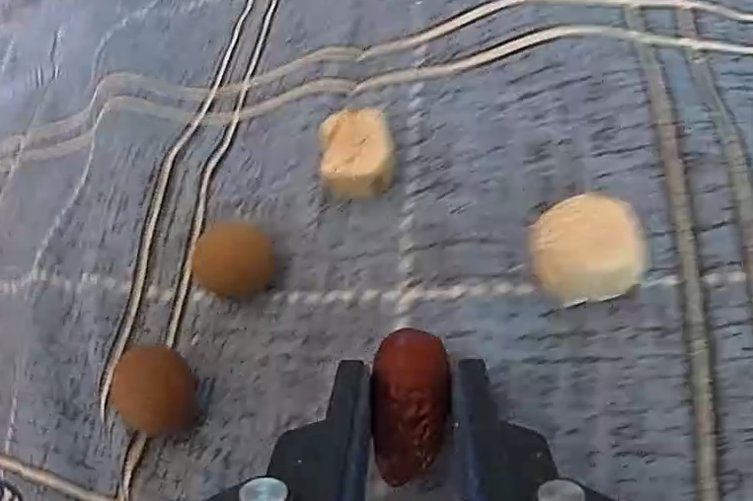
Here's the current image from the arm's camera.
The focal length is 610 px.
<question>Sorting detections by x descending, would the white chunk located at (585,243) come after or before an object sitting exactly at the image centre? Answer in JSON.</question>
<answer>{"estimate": "before"}</answer>
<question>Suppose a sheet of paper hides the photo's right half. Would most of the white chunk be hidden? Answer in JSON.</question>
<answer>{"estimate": "yes"}</answer>
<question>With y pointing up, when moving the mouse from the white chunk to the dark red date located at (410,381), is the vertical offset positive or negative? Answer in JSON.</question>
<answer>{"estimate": "negative"}</answer>
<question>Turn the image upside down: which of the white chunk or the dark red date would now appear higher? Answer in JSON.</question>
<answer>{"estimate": "the dark red date"}</answer>
